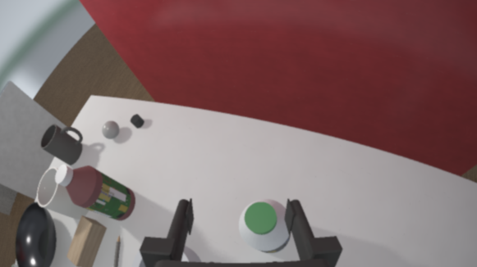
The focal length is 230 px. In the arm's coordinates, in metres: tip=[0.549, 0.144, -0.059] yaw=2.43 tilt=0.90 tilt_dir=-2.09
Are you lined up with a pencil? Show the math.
Pencil: pixel (116, 260)
Where the gripper would land, going straight down: (246, 216)
Offset right in the picture ≈ -0.259 m
Offset up in the picture ≈ -0.054 m
Picture right, in the arm's axes = (cos(yaw), sin(yaw)) = (cos(2.43), sin(2.43)) = (-0.757, 0.653)
Picture up, in the arm's axes = (-sin(yaw), cos(yaw)) = (-0.653, -0.757)
Move = offset right · picture right + offset up · picture up = -0.259 · (-0.757, 0.653) + (-0.054) · (-0.653, -0.757) = (0.231, -0.128) m
Goal = tip + move = (0.549, 0.144) + (0.231, -0.128) = (0.780, 0.016) m
Distance to move = √(0.231² + (-0.128)²) = 0.264 m
Lined up (within 0.02 m)? 0.264 ≥ 0.02, so no
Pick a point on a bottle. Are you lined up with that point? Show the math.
Bottle: pixel (263, 224)
Where the gripper would land, going straight down: (246, 216)
Offset right in the picture ≈ 0.016 m
Offset up in the picture ≈ -0.008 m
Picture right, in the arm's axes = (cos(yaw), sin(yaw)) = (cos(2.43), sin(2.43)) = (-0.757, 0.653)
Picture up, in the arm's axes = (-sin(yaw), cos(yaw)) = (-0.653, -0.757)
Move = offset right · picture right + offset up · picture up = 0.016 · (-0.757, 0.653) + (-0.008) · (-0.653, -0.757) = (-0.007, 0.017) m
Goal = tip + move = (0.549, 0.144) + (-0.007, 0.017) = (0.542, 0.161) m
Distance to move = √((-0.007)² + 0.017²) = 0.018 m
Lined up (within 0.02 m)? 0.018 < 0.02, so yes
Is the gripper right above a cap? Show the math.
Cap: pixel (137, 121)
Where the gripper would land, going straight down: (246, 216)
Offset right in the picture ≈ -0.250 m
Offset up in the picture ≈ 0.232 m
Picture right, in the arm's axes = (cos(yaw), sin(yaw)) = (cos(2.43), sin(2.43)) = (-0.757, 0.653)
Picture up, in the arm's axes = (-sin(yaw), cos(yaw)) = (-0.653, -0.757)
Move = offset right · picture right + offset up · picture up = -0.250 · (-0.757, 0.653) + 0.232 · (-0.653, -0.757) = (0.038, -0.339) m
Goal = tip + move = (0.549, 0.144) + (0.038, -0.339) = (0.587, -0.195) m
Distance to move = √(0.038² + (-0.339)²) = 0.341 m
Lined up (within 0.02 m)? 0.341 ≥ 0.02, so no
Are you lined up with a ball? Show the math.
Ball: pixel (110, 129)
Where the gripper would land, going straight down: (246, 216)
Offset right in the picture ≈ -0.313 m
Offset up in the picture ≈ 0.215 m
Picture right, in the arm's axes = (cos(yaw), sin(yaw)) = (cos(2.43), sin(2.43)) = (-0.757, 0.653)
Picture up, in the arm's axes = (-sin(yaw), cos(yaw)) = (-0.653, -0.757)
Move = offset right · picture right + offset up · picture up = -0.313 · (-0.757, 0.653) + 0.215 · (-0.653, -0.757) = (0.097, -0.367) m
Goal = tip + move = (0.549, 0.144) + (0.097, -0.367) = (0.646, -0.223) m
Distance to move = √(0.097² + (-0.367)²) = 0.380 m
Lined up (within 0.02 m)? 0.380 ≥ 0.02, so no
